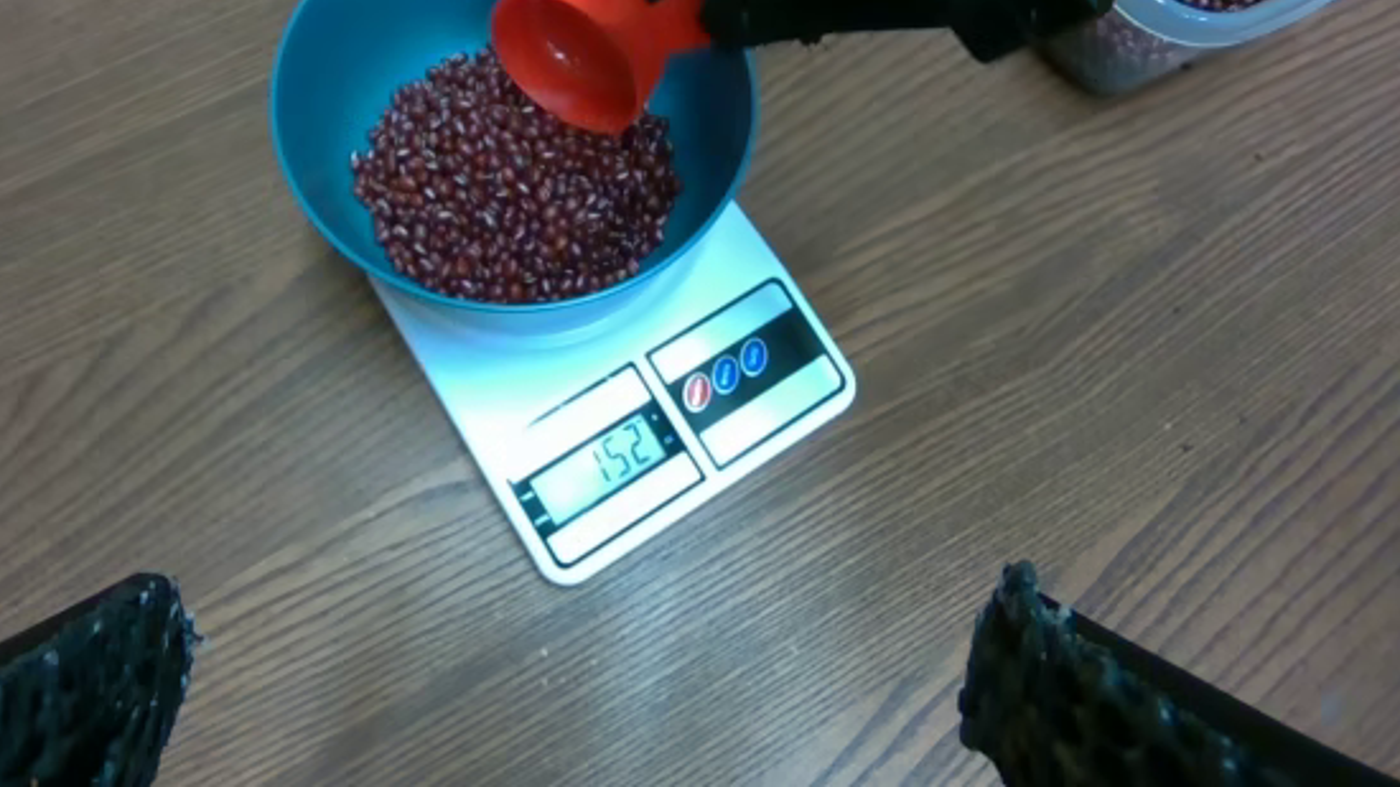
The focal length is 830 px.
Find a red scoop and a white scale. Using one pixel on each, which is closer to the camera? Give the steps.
Red scoop: pixel (584, 39), depth ~ 28.6 cm
White scale: pixel (624, 418), depth ~ 33.3 cm
Depths: 28.6 < 33.3
Answer: red scoop
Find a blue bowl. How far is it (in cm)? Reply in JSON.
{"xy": [393, 11], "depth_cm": 32.7}
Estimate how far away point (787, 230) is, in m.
0.39
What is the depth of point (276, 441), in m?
0.34
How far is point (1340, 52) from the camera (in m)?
0.43
